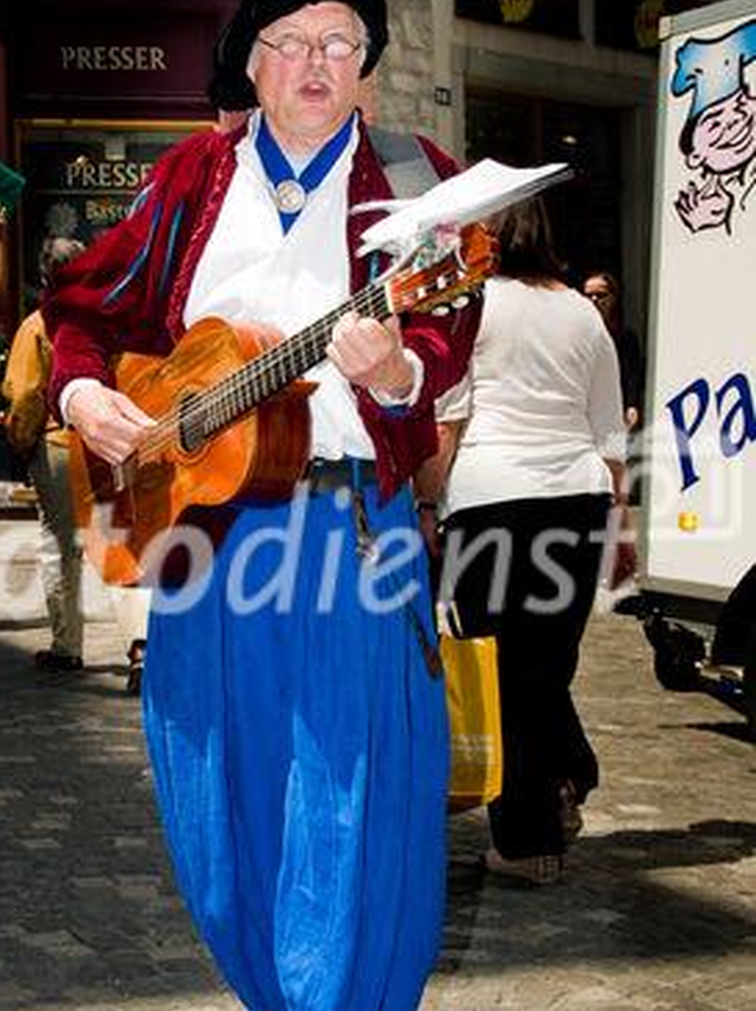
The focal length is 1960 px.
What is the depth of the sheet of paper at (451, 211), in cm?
292.1
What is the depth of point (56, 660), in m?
9.359
